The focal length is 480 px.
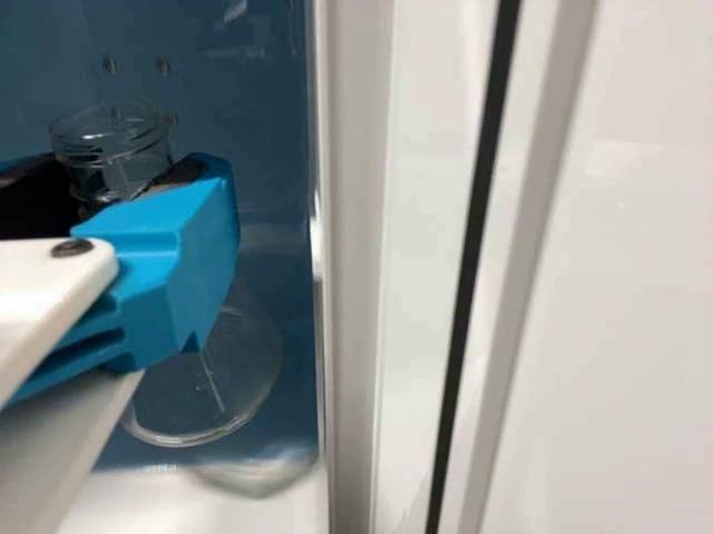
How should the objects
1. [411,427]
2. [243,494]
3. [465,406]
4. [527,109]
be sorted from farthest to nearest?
[243,494], [411,427], [465,406], [527,109]

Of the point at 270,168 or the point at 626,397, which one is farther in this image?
the point at 270,168

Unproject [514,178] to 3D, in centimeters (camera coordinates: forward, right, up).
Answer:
(7.4, 2.4, 1.4)

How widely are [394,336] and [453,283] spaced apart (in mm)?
32

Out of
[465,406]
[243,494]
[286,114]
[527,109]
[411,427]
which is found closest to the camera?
[527,109]

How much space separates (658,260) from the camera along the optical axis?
0.205 feet

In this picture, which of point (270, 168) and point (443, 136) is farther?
point (270, 168)

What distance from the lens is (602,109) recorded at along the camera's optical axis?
0.064 metres

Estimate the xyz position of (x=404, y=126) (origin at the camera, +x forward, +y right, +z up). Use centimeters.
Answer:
(9.7, 1.1, 2.8)

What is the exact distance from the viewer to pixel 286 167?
319 millimetres

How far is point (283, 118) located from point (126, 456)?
21.6 centimetres

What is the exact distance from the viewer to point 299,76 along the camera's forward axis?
0.958ft

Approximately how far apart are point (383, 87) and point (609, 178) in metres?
0.052

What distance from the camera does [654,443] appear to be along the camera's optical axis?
6.9 cm

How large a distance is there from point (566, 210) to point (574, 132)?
1.1cm

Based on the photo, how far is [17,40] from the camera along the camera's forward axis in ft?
0.868

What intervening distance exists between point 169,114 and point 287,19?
89 mm

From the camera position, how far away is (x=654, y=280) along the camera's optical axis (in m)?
0.064

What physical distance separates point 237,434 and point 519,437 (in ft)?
0.730

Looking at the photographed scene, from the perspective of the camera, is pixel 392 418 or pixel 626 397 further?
pixel 392 418

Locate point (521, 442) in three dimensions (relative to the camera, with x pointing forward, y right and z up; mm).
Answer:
(93, 32, -33)

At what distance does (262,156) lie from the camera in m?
0.313

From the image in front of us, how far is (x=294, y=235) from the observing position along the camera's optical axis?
345 millimetres
